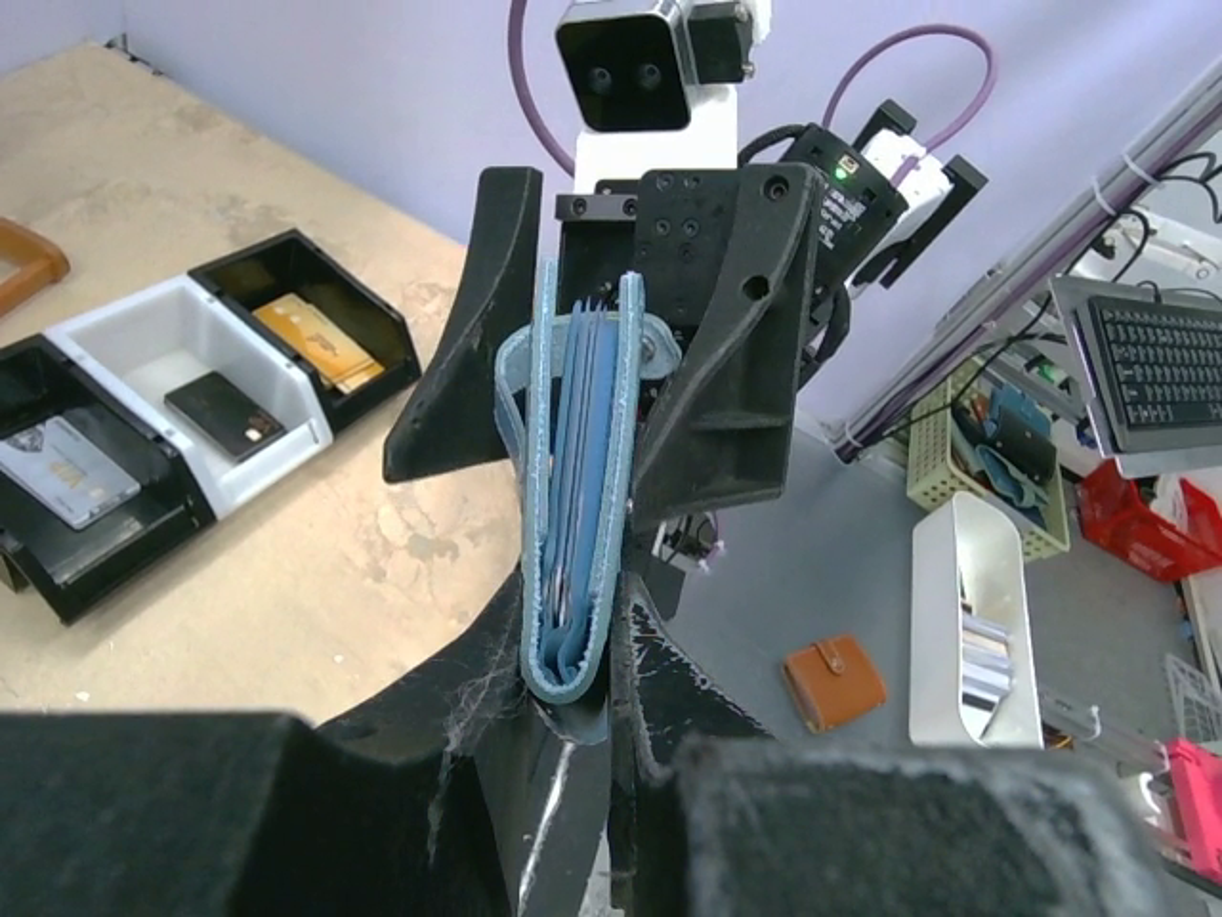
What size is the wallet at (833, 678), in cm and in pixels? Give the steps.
Physical size ≈ 8.2 cm
Edges: (816, 642), (853, 719)
Apparent size = √((853 − 816)² + (719 − 642)²) = 85 px
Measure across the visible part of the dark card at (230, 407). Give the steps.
Physical size ≈ 5.1 cm
Edges: (208, 435), (243, 392)
Apparent size = √((243 − 208)² + (435 − 392)²) = 55 px
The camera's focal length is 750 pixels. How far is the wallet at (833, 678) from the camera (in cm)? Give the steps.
Distance = focal length × physical size ÷ apparent size = 750 × 8.2 ÷ 85 = 72.4 cm
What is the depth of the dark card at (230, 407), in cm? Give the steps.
Distance = focal length × physical size ÷ apparent size = 750 × 5.1 ÷ 55 = 69.5 cm
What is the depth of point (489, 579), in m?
0.678
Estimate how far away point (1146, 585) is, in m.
2.749
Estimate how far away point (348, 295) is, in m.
0.719
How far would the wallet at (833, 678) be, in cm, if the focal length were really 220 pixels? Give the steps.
Distance = focal length × physical size ÷ apparent size = 220 × 8.2 ÷ 85 = 21.2 cm
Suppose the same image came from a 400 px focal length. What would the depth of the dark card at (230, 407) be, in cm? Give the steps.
Distance = focal length × physical size ÷ apparent size = 400 × 5.1 ÷ 55 = 37.1 cm
